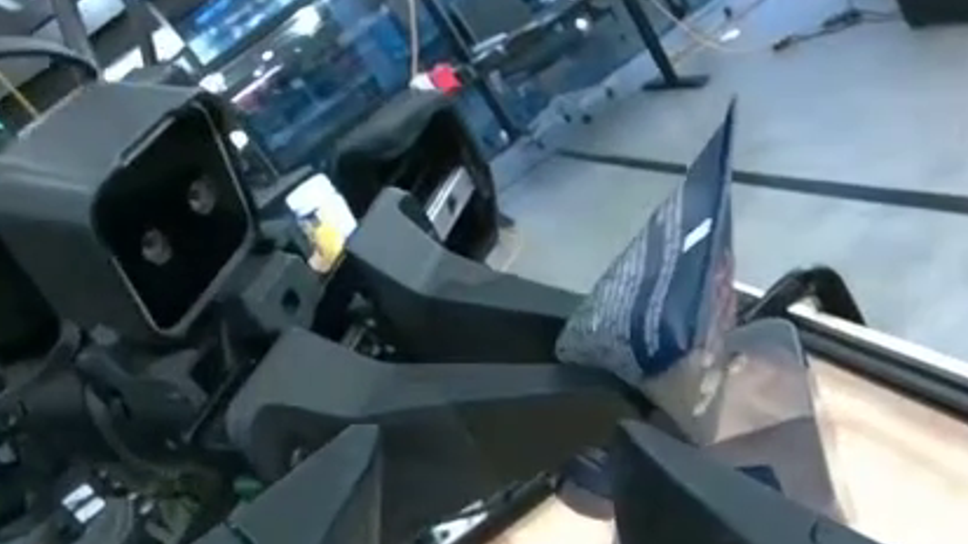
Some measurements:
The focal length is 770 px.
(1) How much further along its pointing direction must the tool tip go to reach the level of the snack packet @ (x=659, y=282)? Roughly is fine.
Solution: 3 centimetres
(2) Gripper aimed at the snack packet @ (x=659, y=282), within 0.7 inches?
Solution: nope
